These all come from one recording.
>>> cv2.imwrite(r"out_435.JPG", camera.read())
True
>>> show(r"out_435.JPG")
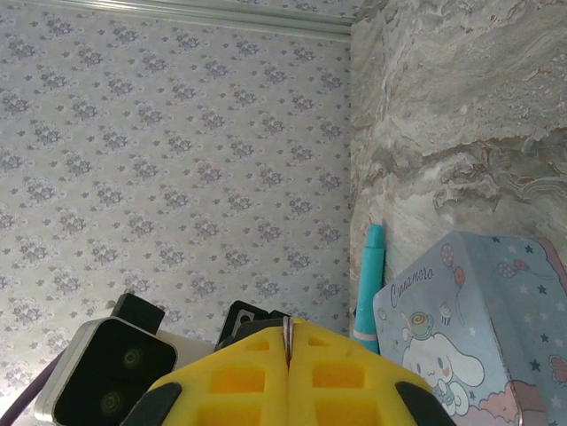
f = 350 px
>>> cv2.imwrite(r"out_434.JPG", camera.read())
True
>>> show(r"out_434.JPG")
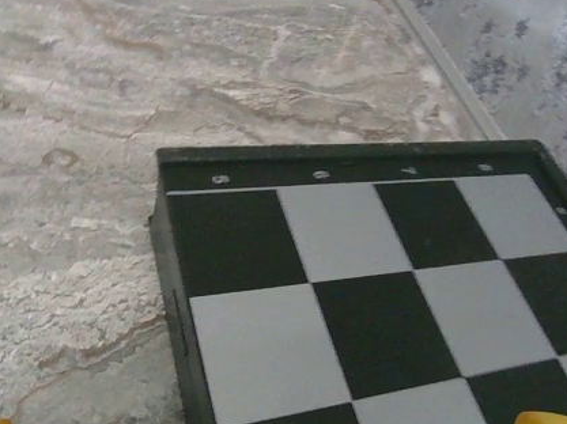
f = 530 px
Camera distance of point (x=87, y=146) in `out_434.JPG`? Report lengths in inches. The camera is 9.3 inches from point (x=87, y=146) in `out_434.JPG`.
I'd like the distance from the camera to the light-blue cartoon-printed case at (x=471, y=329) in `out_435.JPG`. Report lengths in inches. Close to 9.0 inches.
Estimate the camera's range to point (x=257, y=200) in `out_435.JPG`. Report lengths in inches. Roughly 28.7 inches from the viewpoint.
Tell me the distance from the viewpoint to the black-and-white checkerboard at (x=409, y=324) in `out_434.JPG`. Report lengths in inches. It's 6.8 inches away.
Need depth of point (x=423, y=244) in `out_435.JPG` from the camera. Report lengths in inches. 16.7 inches.
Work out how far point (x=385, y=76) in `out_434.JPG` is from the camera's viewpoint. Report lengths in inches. Point (x=385, y=76) in `out_434.JPG` sits about 13.1 inches away.
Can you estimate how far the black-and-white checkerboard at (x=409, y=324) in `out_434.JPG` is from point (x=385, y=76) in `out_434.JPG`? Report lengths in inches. roughly 7.9 inches
